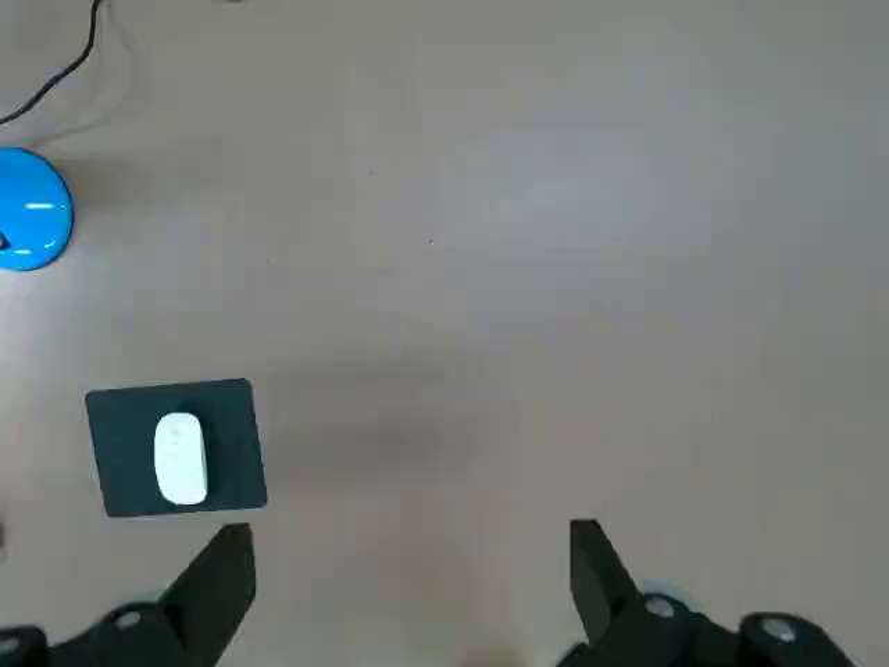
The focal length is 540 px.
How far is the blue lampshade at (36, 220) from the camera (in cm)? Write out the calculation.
Actual size ~ 12.7 cm
Endpoints: (36, 156), (36, 267)
Size in pixels = 267 - 156 = 111 px
Distance = focal length * actual size / size in pixels = 540 * 12.7 / 111 = 61.8 cm
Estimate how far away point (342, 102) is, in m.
0.603
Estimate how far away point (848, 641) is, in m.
0.672
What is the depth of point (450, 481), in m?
0.660
